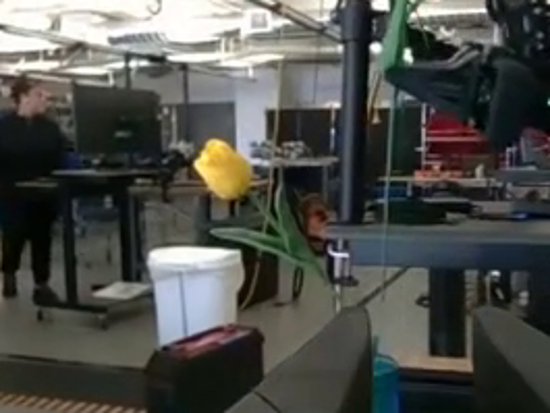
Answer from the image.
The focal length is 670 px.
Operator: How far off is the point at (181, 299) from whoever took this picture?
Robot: 10.5 ft
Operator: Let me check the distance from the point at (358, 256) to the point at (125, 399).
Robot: 7.2 ft
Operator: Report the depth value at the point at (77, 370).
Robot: 11.3 ft
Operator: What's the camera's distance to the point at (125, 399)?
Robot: 10.0 ft
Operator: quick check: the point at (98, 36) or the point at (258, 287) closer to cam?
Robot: the point at (258, 287)
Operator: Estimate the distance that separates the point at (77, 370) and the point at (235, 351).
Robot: 4.0 ft
